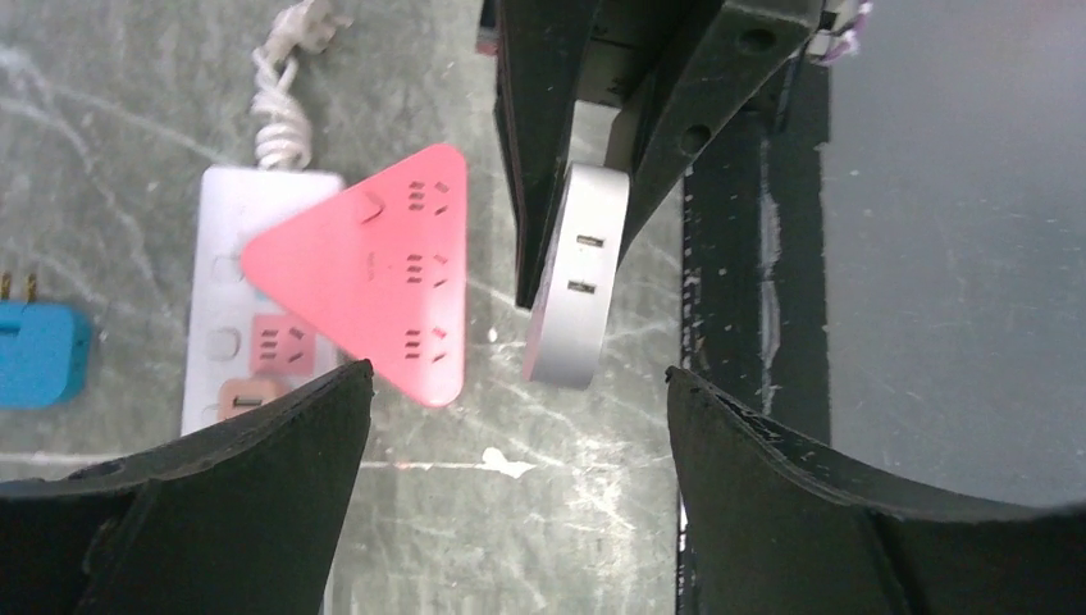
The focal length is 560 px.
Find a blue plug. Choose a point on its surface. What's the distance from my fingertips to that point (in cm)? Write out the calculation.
Where the fingertips would meet: pixel (518, 376), depth ≈ 14.9 cm
Blue plug: pixel (46, 332), depth ≈ 29.9 cm
Forward = object depth - fingertip depth = 29.9 - 14.9 = 15.0 cm
Right of the fingertips ≈ -26.5 cm
Down from the fingertips ≈ -0.6 cm
Straight-line distance = √(forward² + right² + down²) = √(15.0² + (-26.5)² + (-0.6)²) = 30.5 cm
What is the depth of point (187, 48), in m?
0.348
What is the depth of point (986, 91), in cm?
48.3
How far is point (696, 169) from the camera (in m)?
0.411
